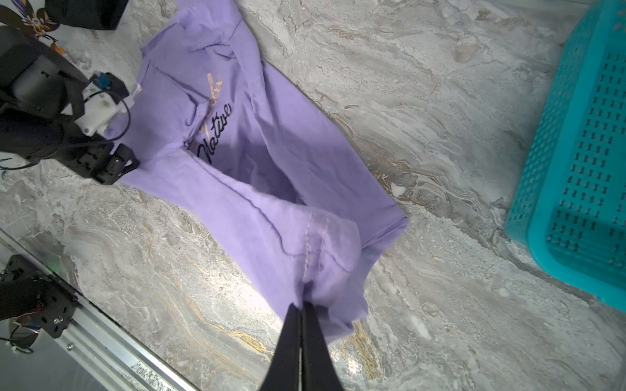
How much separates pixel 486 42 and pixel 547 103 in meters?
0.12

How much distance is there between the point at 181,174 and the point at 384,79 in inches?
13.84

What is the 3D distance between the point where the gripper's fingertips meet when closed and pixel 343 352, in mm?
276

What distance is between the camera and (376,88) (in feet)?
1.17

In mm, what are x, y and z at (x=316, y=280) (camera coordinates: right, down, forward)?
(6, 38, 100)

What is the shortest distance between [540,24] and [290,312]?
0.50 meters

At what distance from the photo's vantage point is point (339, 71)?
37.2cm

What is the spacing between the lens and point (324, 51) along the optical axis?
0.38m

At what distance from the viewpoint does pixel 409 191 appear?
0.33 metres

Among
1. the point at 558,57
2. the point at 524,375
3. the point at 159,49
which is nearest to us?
the point at 524,375

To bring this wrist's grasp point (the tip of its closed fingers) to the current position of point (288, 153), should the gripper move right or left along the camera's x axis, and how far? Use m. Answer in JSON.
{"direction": "left", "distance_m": 0.024}

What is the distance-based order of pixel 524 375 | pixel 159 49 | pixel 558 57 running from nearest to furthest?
pixel 524 375 < pixel 558 57 < pixel 159 49

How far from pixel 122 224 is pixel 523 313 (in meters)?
0.65

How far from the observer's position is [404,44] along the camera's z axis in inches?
14.03

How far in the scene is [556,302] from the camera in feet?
0.89

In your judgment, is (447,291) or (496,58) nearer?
(447,291)

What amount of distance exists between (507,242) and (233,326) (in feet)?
1.35

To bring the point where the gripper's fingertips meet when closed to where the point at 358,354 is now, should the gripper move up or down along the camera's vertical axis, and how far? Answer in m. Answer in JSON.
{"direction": "down", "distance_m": 0.163}

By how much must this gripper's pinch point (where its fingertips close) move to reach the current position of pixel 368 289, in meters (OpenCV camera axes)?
(0.094, 0.082, 0.222)

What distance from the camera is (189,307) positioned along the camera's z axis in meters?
0.37

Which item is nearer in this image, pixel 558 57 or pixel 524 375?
pixel 524 375

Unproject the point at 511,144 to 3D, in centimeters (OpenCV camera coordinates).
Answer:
(29.1, -6.1, 30.6)

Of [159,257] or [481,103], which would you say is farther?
[159,257]

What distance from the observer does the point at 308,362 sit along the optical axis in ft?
0.21

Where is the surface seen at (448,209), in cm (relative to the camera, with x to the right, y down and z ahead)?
(20.7, 2.3, 31.1)

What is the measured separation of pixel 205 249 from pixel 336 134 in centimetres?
28.5

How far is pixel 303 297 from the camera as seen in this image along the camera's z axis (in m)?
0.10
